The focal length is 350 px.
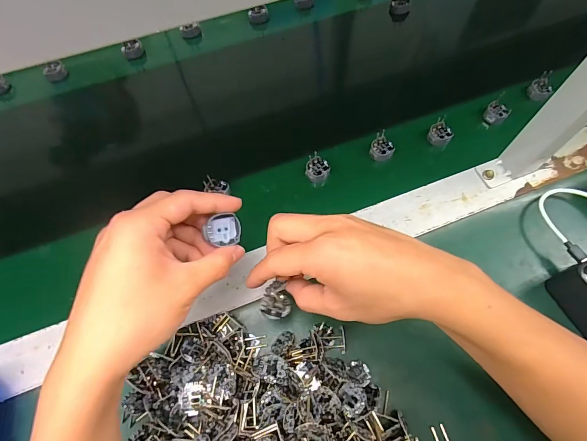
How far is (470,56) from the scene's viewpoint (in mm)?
838

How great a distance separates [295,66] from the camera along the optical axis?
0.960 m

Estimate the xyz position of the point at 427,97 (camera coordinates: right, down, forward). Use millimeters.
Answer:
(351, -323, 909)

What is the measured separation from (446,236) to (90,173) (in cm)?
97.9

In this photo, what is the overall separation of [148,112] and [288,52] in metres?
0.438

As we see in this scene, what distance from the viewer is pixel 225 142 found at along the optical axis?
1.103 metres

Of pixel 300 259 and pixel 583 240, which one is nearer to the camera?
pixel 300 259

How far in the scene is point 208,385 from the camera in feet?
0.927

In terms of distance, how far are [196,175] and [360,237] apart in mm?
995

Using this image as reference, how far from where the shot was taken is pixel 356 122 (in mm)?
1014

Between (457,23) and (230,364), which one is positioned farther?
(457,23)

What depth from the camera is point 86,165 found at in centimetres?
96.9

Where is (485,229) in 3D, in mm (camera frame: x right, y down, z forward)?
(197, 9, 355)

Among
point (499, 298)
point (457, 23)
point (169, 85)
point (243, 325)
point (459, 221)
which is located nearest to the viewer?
point (499, 298)

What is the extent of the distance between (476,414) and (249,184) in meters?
0.306

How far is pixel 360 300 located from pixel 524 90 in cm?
40.0

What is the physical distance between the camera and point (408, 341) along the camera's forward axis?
1.006 feet

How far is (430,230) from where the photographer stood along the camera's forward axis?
0.361 m

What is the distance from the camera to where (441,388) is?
11.58 inches

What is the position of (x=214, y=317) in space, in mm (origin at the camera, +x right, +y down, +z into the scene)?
(-76, 92, 331)

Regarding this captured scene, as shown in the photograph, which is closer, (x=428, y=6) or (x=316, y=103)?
(x=428, y=6)

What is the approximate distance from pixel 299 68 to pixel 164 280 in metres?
0.882

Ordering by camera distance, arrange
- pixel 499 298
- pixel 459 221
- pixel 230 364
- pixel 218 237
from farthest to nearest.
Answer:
pixel 459 221, pixel 230 364, pixel 218 237, pixel 499 298
